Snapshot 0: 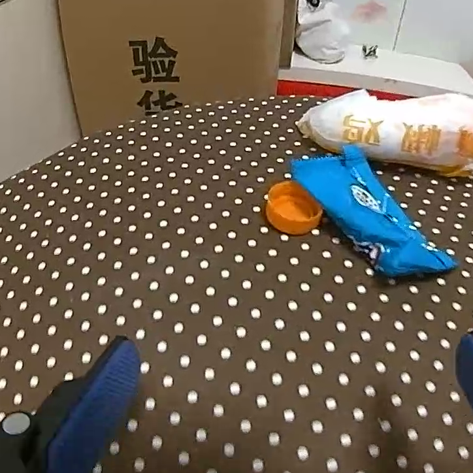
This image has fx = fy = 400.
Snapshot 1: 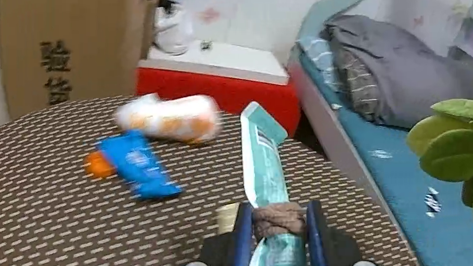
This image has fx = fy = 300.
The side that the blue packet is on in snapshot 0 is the right.
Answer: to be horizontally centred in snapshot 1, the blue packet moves right.
